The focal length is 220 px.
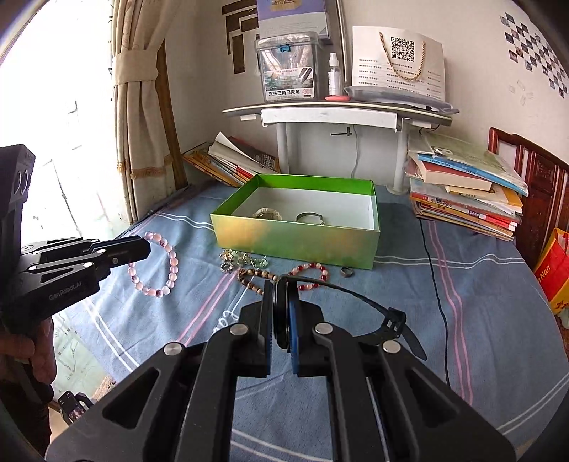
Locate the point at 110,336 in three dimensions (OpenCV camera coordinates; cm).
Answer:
(-25.9, 16.0, 22.5)

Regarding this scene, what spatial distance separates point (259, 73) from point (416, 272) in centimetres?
69.1

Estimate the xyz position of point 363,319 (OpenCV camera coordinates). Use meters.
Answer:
(0.105, 0.113, 0.250)

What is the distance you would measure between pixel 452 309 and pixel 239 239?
1.177 feet

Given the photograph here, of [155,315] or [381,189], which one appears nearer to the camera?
[155,315]

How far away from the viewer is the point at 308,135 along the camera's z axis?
63.6 centimetres

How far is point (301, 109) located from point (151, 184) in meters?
0.44

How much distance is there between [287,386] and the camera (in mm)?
188

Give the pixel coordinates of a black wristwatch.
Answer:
(391, 320)

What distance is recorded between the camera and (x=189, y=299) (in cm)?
29.9

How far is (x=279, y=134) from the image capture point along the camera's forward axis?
1.943 ft

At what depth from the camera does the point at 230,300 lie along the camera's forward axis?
0.30 m

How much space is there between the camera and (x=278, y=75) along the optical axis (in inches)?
16.84

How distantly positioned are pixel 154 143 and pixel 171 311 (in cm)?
44.2

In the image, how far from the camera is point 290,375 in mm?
198

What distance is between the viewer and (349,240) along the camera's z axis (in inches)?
12.01

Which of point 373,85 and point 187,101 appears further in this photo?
point 187,101

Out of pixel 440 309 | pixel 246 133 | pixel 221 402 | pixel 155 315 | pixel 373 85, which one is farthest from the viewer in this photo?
pixel 246 133
